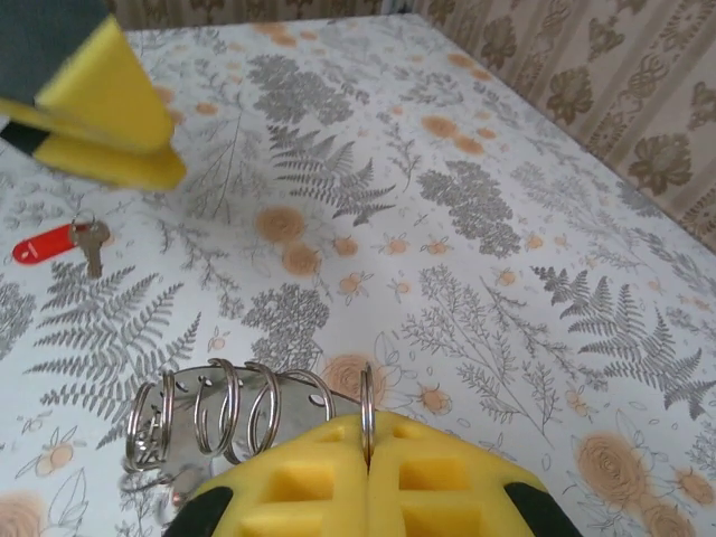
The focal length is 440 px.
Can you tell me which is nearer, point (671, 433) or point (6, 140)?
point (6, 140)

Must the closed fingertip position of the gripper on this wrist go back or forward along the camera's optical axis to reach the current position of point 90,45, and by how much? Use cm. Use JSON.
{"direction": "forward", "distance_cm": 3.6}

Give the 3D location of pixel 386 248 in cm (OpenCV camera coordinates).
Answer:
(2.1, -1.6, 36.2)

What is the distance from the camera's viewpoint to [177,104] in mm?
440

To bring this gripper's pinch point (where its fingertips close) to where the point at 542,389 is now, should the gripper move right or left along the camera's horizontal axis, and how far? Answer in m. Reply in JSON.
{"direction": "right", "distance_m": 0.125}

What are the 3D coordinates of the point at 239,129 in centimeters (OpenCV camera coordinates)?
(-12.0, -13.7, 43.1)

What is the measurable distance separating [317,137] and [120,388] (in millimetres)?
294

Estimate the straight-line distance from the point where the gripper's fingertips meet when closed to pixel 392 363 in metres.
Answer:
0.21

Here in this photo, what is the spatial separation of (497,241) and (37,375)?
1.152 feet

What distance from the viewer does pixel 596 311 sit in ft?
1.17

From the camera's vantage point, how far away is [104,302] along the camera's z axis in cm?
29.0

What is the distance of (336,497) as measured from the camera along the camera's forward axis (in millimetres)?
61

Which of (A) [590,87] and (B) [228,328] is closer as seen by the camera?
(B) [228,328]

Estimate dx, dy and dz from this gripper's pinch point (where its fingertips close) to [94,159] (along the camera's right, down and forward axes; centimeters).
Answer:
(-12.4, -8.6, 10.6)

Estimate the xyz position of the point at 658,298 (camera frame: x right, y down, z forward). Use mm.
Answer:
(260, 26, 379)

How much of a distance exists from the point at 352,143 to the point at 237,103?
0.13 m

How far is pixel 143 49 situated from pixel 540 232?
0.48m

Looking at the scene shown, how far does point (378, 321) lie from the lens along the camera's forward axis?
12.48 inches

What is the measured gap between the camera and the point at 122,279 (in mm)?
303

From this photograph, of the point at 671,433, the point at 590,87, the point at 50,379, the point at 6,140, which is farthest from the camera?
the point at 590,87

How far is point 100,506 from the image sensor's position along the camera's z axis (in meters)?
0.22

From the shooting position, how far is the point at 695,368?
33.7 cm

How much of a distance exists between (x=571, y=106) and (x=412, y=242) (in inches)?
13.54

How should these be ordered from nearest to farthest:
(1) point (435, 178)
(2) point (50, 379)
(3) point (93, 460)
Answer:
(3) point (93, 460)
(2) point (50, 379)
(1) point (435, 178)

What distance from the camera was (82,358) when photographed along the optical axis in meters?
0.26

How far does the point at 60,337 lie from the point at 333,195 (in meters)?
0.23

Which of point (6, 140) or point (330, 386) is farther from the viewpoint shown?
point (330, 386)
